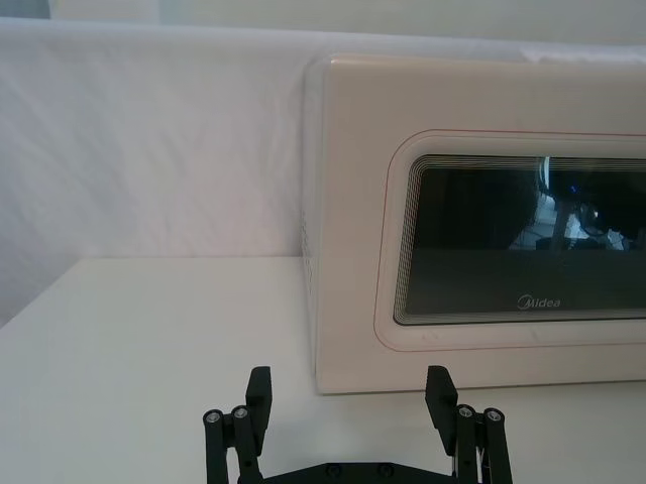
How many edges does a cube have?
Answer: Twelve edges.
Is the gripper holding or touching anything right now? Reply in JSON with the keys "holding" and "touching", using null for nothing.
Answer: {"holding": null, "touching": null}
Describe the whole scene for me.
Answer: A pale, microwave-like appliance with a dark glass window and Midea branding stands on a white surface, partly cut off at the right. Behind it hangs a white sheet or cloth, and the left side of the surface is empty. The two black fingers of a gripper reach in from the bottom edge.
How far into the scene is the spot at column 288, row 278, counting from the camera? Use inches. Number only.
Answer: 20
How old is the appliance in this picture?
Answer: I can't tell how old it is from the photo.
